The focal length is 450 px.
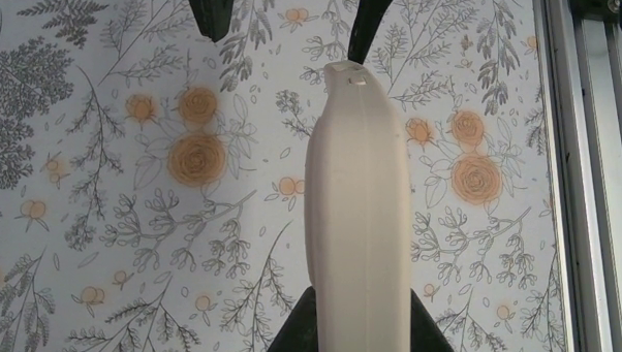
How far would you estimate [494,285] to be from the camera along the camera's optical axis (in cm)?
30.9

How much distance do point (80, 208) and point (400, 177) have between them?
0.30 m

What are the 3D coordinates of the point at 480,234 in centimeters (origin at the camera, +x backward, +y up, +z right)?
(-31.7, -4.3, 12.4)

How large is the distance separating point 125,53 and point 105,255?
0.14 metres

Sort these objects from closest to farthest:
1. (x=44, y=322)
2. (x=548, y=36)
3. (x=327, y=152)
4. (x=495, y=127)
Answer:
(x=327, y=152) → (x=44, y=322) → (x=495, y=127) → (x=548, y=36)

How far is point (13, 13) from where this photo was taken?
1.104 feet

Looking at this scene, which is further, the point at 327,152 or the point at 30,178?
the point at 30,178

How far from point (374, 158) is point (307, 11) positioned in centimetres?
32.4

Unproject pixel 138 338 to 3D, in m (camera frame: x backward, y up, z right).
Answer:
(-0.291, -0.100, -0.105)

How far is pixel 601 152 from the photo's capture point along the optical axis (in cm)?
33.6

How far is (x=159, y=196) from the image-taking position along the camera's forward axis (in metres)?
0.31

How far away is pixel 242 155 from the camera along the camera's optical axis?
32.2cm

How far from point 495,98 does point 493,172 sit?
6.2cm

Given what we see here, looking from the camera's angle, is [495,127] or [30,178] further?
[495,127]

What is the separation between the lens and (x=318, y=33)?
0.35 metres

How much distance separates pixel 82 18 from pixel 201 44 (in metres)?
0.09

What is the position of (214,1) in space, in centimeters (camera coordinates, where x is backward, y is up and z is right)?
(-17.8, 7.0, -3.8)

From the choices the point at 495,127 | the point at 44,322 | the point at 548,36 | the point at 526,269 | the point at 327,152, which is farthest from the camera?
the point at 548,36

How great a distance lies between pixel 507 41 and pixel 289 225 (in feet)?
0.77

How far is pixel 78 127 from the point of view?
32.0 cm

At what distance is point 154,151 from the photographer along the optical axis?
0.32 metres

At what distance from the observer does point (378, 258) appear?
54 mm

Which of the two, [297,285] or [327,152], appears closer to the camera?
[327,152]
